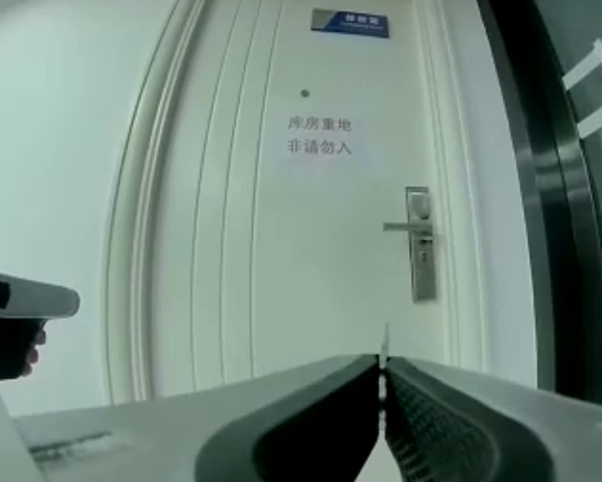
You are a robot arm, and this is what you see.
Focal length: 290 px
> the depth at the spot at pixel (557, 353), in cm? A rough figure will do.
58 centimeters
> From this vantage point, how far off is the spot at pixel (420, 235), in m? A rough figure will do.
0.75 meters
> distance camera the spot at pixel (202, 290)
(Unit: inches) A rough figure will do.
31 inches
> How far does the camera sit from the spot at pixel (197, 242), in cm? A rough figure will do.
79 centimeters
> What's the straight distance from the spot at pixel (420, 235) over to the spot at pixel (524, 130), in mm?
488 millimeters
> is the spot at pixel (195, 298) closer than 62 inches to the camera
yes
